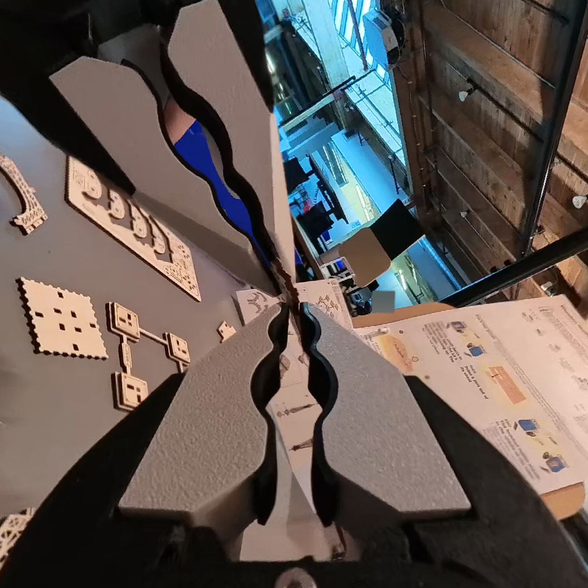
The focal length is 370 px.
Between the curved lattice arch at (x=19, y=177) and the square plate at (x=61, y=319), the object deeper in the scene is the curved lattice arch.
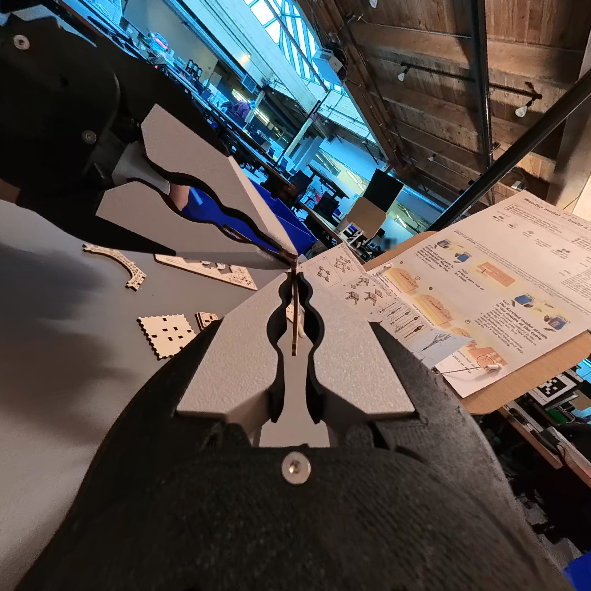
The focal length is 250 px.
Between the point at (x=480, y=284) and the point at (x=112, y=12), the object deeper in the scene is the point at (x=112, y=12).
